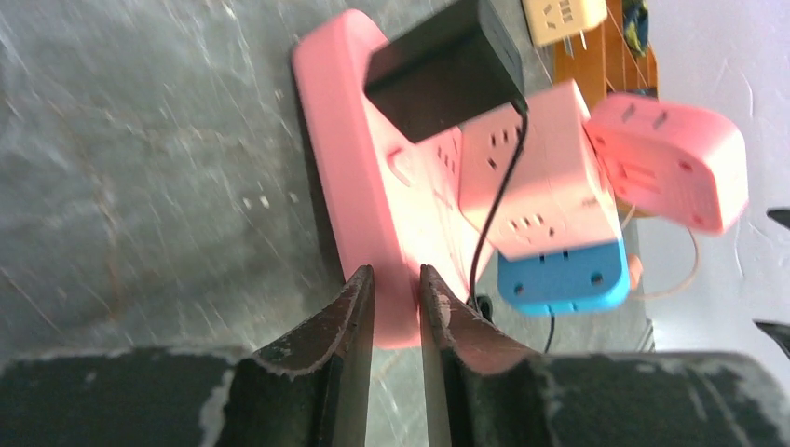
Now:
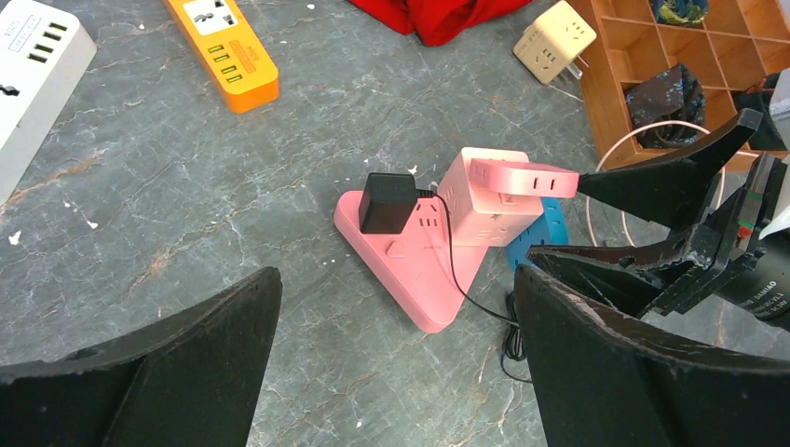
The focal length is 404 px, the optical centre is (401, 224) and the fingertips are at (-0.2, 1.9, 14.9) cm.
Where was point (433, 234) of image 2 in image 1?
[447, 181]
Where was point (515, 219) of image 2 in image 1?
[594, 225]
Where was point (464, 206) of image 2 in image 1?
[553, 162]
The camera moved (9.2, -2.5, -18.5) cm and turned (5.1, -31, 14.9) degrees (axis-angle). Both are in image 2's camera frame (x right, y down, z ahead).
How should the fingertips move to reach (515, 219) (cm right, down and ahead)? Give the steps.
In image 1: (594, 225)
Lens distortion: small
With the camera's turn undone = (594, 225) rotated by (-5.1, 31, -14.9) degrees = (1000, 152)
Parallax in x = 1000 - 515 = 485 px
Pixels from centre = 1000 - 401 = 599 px
Depth = (focal length · move right - pixels from centre · move ahead) / parallax = (404 · 9.2 - 599 · (-18.5)) / 485 = (3716.8 - (-11081.5)) / 485 = 14798.3 / 485 = 30.5 cm
Right of the camera = (x - centre x) · depth / focal length = (515 - 401) · 30.5 / 404 = 8.6 cm
Down from the camera = (y - centre y) · depth / focal length = (219 - 224) · 30.5 / 404 = -0.4 cm
Offset = (right, down, depth) - fingertips = (8.6, -0.4, 30.5) - (-0.2, 1.9, 14.9) = (8.8, -2.3, 15.6) cm
Between the fingers? no
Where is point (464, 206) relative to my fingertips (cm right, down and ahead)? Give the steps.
In image 1: (553, 162)
Lens distortion: small
With the camera's turn undone = (553, 162) rotated by (-5.1, 31, -14.9) degrees = (867, 88)
Parallax in x = 867 - 464 = 403 px
Pixels from centre = 867 - 401 = 466 px
Depth = (focal length · move right - pixels from centre · move ahead) / parallax = (404 · 9.2 - 466 · (-18.5)) / 403 = (3716.8 - (-8621)) / 403 = 12337.8 / 403 = 30.6 cm
Right of the camera = (x - centre x) · depth / focal length = (464 - 401) · 30.6 / 404 = 4.8 cm
Down from the camera = (y - centre y) · depth / focal length = (206 - 224) · 30.6 / 404 = -1.4 cm
Offset = (right, down, depth) - fingertips = (4.8, -1.4, 30.6) - (-0.2, 1.9, 14.9) = (5.0, -3.3, 15.7) cm
Between the fingers? no
